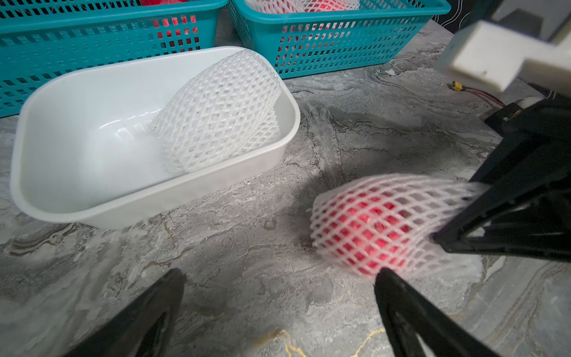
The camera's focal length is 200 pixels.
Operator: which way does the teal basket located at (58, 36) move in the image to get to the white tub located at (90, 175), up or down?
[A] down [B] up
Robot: [A] down
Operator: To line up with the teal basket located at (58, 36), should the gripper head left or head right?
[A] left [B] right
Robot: [A] left
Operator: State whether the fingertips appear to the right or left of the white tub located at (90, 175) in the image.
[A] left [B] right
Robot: [B] right
